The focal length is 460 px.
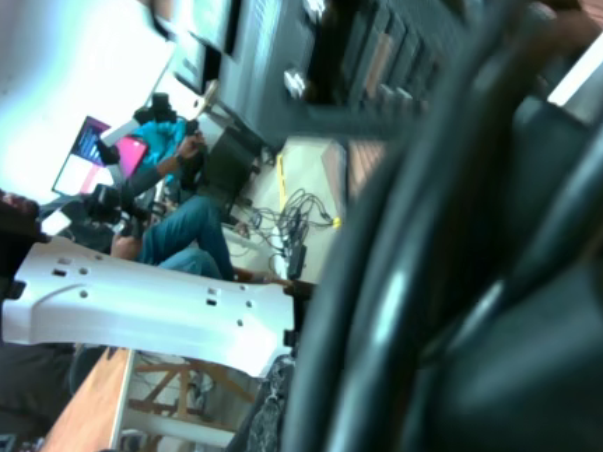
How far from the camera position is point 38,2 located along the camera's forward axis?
3.352 metres

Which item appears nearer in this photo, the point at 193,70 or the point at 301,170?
the point at 193,70

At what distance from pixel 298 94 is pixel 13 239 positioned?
0.295 meters

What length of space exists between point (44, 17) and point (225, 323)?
3845mm

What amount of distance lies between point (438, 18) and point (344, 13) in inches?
0.94

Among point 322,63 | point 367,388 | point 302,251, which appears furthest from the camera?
point 302,251

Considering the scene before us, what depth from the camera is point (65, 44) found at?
11.313ft

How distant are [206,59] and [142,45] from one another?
13.032 feet

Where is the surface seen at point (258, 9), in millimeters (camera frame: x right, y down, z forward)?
(-11, -54, 113)

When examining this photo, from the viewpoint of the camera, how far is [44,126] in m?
3.456

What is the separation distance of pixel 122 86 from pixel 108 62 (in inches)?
7.70

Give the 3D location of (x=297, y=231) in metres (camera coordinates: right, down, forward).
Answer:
(-0.018, 0.034, 2.923)

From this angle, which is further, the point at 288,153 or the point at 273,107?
the point at 288,153

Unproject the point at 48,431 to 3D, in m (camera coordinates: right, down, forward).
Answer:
(-1.045, 0.854, 1.990)

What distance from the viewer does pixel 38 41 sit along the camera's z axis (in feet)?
11.106

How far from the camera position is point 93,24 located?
11.489 ft

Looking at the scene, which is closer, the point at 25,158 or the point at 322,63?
the point at 322,63

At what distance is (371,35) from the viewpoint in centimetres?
11.3

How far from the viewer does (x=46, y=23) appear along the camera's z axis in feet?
11.119

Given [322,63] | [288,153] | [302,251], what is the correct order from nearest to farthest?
[322,63], [302,251], [288,153]

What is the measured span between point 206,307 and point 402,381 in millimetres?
302

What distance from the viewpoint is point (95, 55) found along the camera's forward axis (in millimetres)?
3537

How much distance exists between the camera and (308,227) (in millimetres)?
2787
